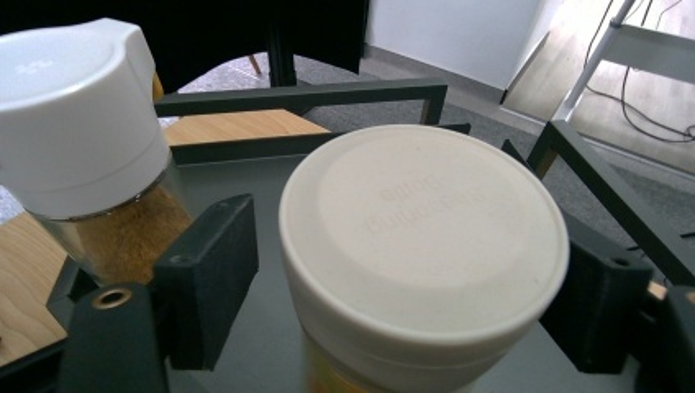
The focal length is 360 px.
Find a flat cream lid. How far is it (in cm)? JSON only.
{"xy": [422, 238], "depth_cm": 5.7}
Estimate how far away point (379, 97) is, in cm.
26.1
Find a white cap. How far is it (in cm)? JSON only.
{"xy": [77, 115], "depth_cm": 11.2}
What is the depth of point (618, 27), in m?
1.463
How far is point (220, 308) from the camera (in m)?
0.079
